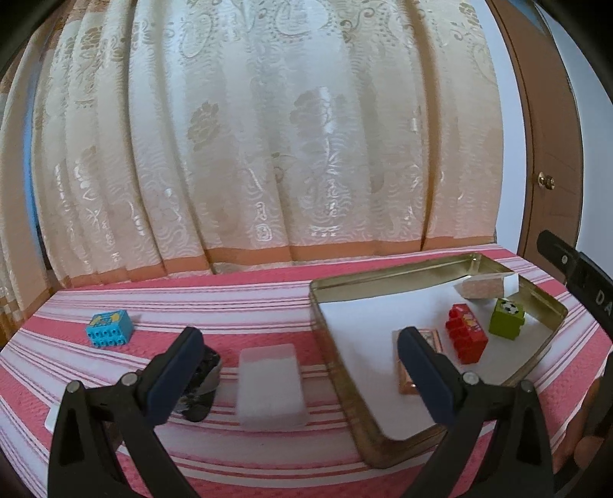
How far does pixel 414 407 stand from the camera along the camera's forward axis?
5.74 inches

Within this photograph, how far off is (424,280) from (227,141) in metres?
0.36

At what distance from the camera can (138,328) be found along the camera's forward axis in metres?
0.27

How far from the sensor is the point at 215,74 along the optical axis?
264 millimetres

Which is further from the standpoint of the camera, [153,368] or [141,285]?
[141,285]

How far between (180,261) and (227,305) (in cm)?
15.1

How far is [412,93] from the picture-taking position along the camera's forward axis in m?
0.29

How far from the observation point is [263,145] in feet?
1.09

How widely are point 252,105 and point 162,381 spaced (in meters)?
0.36

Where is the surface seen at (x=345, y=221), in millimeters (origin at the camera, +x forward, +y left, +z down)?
(403, -81, -71)

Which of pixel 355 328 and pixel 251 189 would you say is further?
pixel 251 189

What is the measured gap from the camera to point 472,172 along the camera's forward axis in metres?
0.37

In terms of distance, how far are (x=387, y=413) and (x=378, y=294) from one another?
17.0 cm

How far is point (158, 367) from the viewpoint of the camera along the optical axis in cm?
6.9

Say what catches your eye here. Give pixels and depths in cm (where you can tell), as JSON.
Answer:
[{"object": "white-and-cork block", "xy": [487, 285], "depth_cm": 22.4}, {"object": "red brick", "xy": [466, 339], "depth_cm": 17.4}, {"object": "blue brick", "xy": [109, 328], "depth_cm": 21.9}, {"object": "cream curtain", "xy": [268, 153], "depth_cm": 34.4}, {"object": "gold tin tray", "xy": [345, 383], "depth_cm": 14.6}, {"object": "green brick", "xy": [507, 318]}]

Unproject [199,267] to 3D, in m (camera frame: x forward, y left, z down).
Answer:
(0.405, 0.186, 0.010)

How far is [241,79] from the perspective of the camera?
27.0 cm
